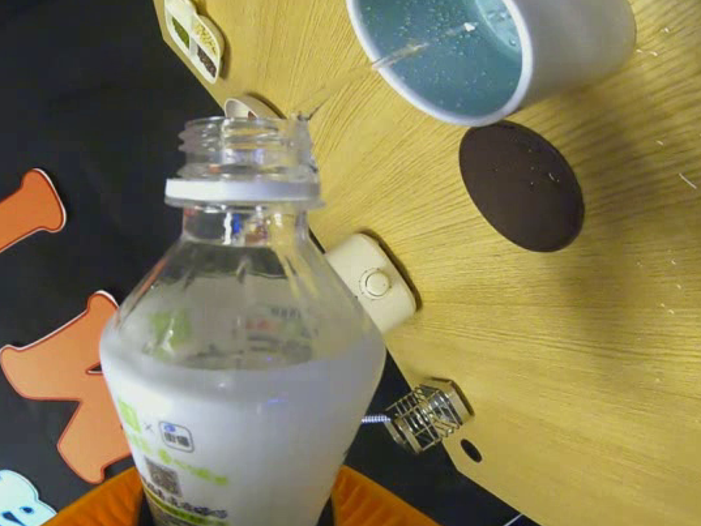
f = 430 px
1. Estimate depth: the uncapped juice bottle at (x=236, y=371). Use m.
0.07 m, roughly.
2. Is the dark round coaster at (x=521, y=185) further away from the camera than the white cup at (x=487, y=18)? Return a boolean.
true
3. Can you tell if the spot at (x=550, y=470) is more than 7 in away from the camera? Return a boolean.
true
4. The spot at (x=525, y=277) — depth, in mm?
I'd say 299 mm.
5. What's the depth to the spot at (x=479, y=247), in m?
0.33 m from the camera.
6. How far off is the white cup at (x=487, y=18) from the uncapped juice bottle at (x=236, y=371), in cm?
About 19 cm.
